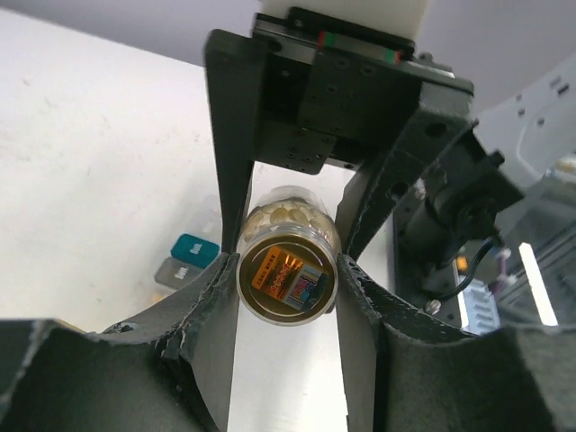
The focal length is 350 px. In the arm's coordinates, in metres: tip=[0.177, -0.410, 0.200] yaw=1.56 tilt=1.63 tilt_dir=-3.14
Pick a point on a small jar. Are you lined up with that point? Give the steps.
Small jar: at (289, 247)
Spot straight below the gripper: (288, 262)
Gap right in the picture ≈ -0.003 m
Gap up in the picture ≈ -0.006 m (as if seen from straight overhead; perspective puts the point's pixel above the landing spot)
Picture right, in the arm's axes = (cos(yaw), sin(yaw)) = (cos(1.56), sin(1.56)) = (0.011, 1.000)
Picture up, in the arm's axes = (-sin(yaw), cos(yaw)) = (-1.000, 0.011)
Move = gap right × picture right + gap up × picture up = -0.003 × (0.011, 1.000) + (-0.006) × (-1.000, 0.011) = (0.006, -0.003) m
Target = tip + move = (0.177, -0.410) + (0.006, -0.003) = (0.183, -0.413) m
Length of the move = √(0.006² + (-0.003)²) = 0.007 m
Lined up (within 0.02 m)? 0.007 < 0.02, so yes
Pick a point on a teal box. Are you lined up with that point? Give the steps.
Teal box: at (191, 249)
Spot straight below the gripper: (288, 262)
Gap right in the picture ≈ -0.064 m
Gap up in the picture ≈ 0.109 m
Picture right, in the arm's axes = (cos(yaw), sin(yaw)) = (cos(1.56), sin(1.56)) = (0.011, 1.000)
Picture up, in the arm's axes = (-sin(yaw), cos(yaw)) = (-1.000, 0.011)
Move = gap right × picture right + gap up × picture up = -0.064 × (0.011, 1.000) + 0.109 × (-1.000, 0.011) = (-0.110, -0.063) m
Target = tip + move = (0.177, -0.410) + (-0.110, -0.063) = (0.067, -0.473) m
Length of the move = √((-0.110)² + (-0.063)²) = 0.127 m
Lined up (within 0.02 m)? 0.127 ≥ 0.02, so no
